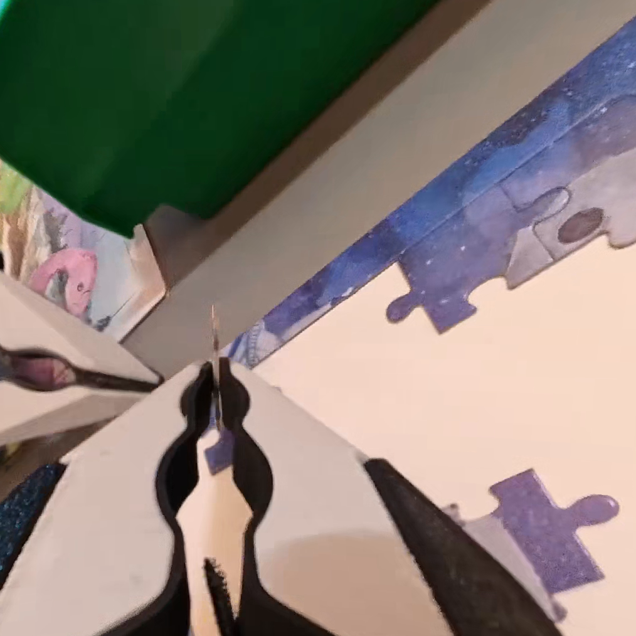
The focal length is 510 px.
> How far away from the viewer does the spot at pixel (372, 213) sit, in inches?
7.0 inches
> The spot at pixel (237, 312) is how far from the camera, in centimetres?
19.6 centimetres
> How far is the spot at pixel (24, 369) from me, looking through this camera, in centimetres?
22.9 centimetres
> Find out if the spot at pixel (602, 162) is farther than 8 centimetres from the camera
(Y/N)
Y
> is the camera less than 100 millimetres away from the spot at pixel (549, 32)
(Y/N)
N
